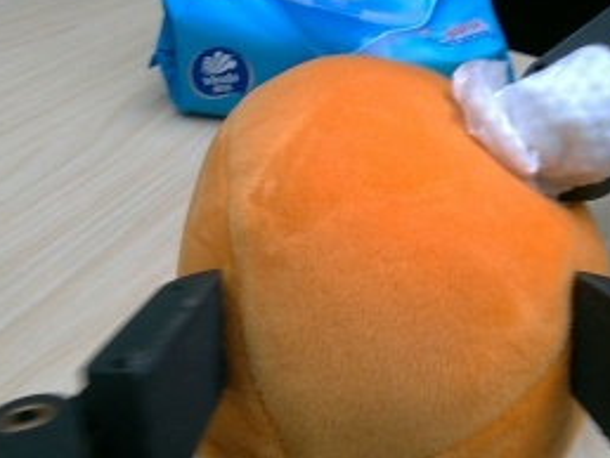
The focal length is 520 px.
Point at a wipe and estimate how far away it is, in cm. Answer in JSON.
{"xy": [570, 112], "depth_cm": 10.4}
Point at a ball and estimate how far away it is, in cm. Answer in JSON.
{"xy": [381, 315], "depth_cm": 8.0}
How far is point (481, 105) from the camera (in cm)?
11.2
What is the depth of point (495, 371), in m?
0.082
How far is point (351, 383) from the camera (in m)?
0.079
